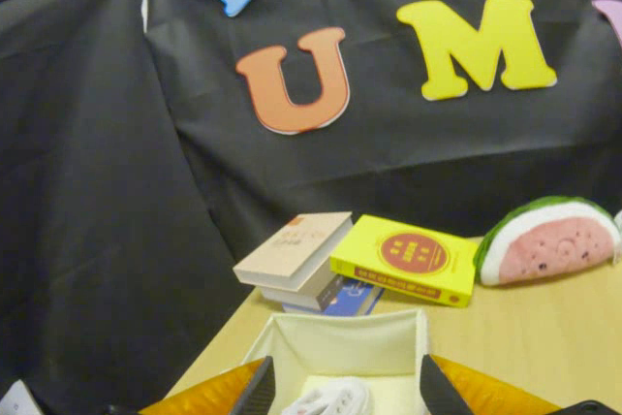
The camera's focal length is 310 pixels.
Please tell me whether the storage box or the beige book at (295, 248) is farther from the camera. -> the beige book
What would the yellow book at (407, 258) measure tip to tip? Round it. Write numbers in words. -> twenty-six centimetres
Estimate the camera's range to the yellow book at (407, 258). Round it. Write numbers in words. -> fifty-seven centimetres
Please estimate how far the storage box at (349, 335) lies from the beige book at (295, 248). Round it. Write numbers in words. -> thirty-three centimetres
